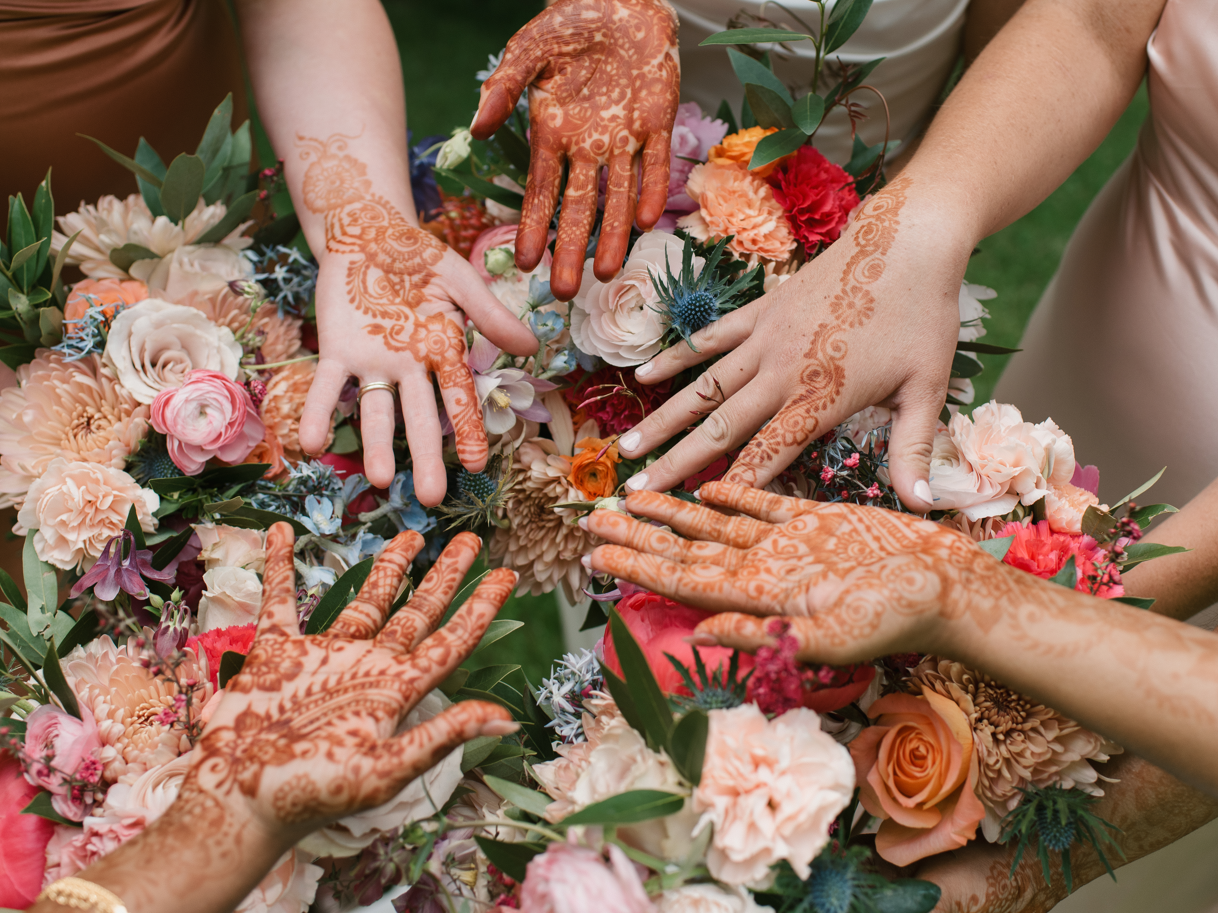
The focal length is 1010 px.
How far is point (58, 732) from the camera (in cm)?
41.8
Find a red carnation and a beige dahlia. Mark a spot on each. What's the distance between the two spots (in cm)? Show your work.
Red carnation: pixel (814, 197), depth: about 53.6 cm
Beige dahlia: pixel (1015, 740), depth: about 41.2 cm
Difference across the image: about 25.5 cm
Depth difference = 53.6 - 41.2 = 12.4 cm
Total distance = sqrt(difference across the image^2 + depth difference^2) = sqrt(25.5^2 + 12.4^2) = 28.4 cm
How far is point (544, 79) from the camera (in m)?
0.560
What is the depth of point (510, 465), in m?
0.534
